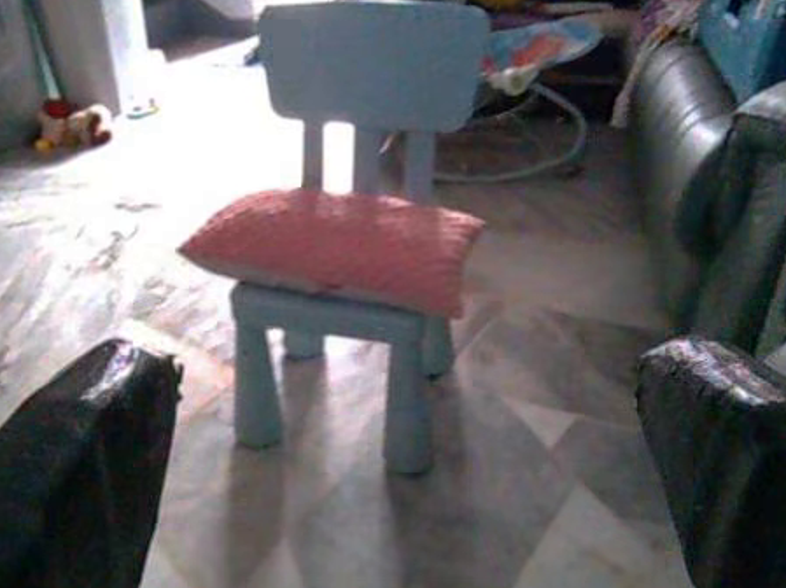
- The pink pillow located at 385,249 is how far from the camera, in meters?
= 0.924
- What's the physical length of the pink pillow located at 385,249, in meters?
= 0.352
